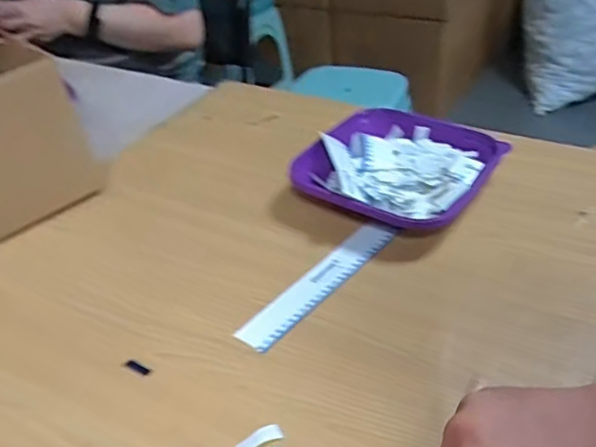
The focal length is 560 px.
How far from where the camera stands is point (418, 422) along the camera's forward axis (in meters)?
0.380

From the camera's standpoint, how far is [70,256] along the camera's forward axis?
563mm

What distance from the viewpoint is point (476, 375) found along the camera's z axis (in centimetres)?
40.7

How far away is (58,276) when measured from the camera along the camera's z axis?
21.32 inches

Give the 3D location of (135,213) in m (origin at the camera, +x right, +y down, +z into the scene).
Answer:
(-0.173, -0.008, 0.616)

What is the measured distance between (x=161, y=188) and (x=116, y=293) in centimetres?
16.5

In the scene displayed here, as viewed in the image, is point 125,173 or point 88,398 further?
point 125,173

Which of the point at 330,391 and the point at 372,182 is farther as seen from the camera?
the point at 372,182

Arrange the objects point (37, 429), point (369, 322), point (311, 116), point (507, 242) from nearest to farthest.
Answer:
point (37, 429), point (369, 322), point (507, 242), point (311, 116)

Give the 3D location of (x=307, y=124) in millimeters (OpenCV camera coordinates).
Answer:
(13, -124, 733)

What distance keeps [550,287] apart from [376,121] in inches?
10.97

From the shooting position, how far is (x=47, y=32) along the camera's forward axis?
1.110 metres

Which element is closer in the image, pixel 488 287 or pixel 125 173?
pixel 488 287

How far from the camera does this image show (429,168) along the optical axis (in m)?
0.582

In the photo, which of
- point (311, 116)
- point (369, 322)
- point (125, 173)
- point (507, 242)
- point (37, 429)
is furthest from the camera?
point (311, 116)

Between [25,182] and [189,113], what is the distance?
0.260 meters

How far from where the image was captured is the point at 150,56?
4.173ft

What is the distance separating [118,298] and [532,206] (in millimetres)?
416

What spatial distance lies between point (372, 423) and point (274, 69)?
190.3 cm

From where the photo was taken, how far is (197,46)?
3.996 ft

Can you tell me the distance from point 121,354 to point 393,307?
231mm

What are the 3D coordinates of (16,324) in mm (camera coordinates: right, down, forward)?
(-245, 90, 496)

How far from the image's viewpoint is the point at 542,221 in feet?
1.798
